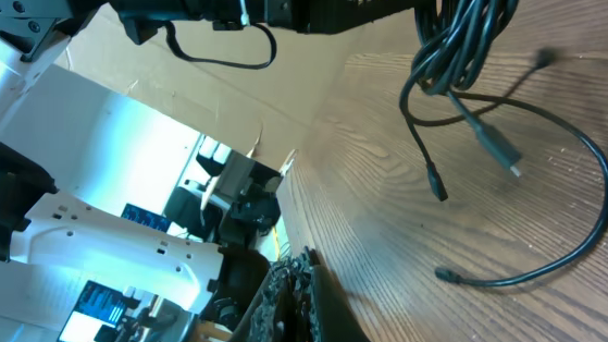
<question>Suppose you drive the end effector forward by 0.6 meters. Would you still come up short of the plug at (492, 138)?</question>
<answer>No</answer>
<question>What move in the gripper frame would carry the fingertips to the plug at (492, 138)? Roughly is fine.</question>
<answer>Shift 18 centimeters to the right, 6 centimeters down and 25 centimeters forward.</answer>
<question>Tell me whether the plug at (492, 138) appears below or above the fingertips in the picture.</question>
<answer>In the picture, the plug at (492, 138) is above the fingertips.</answer>
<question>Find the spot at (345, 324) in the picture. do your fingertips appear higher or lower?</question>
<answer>In the picture, the fingertips appear higher than the spot at (345, 324).</answer>
